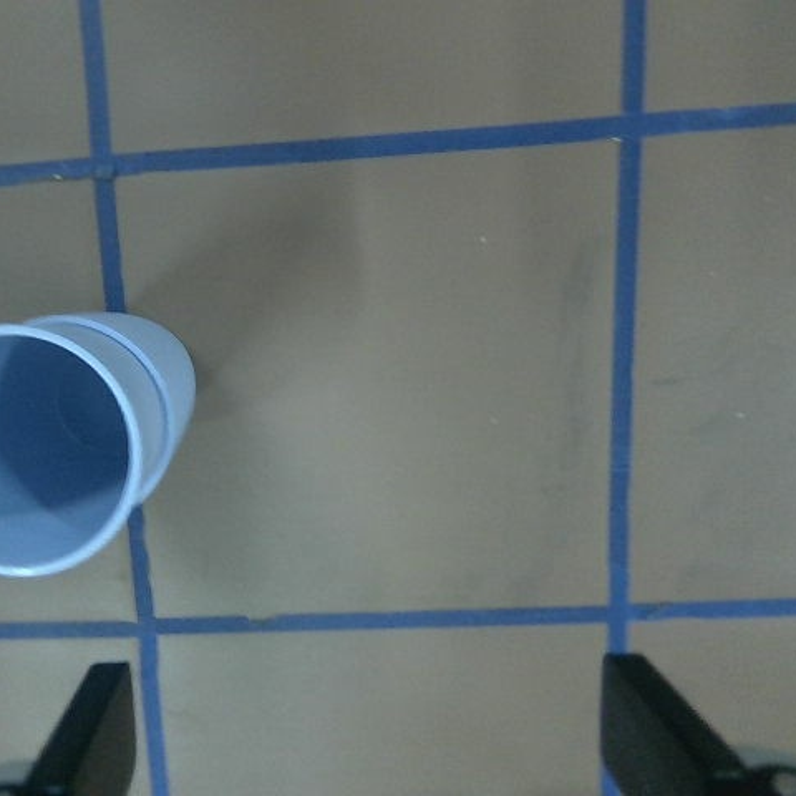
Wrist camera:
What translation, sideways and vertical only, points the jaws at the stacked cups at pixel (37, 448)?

left by 13.2 cm and up by 1.9 cm

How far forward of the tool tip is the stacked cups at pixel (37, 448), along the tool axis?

approx. 18.3 cm

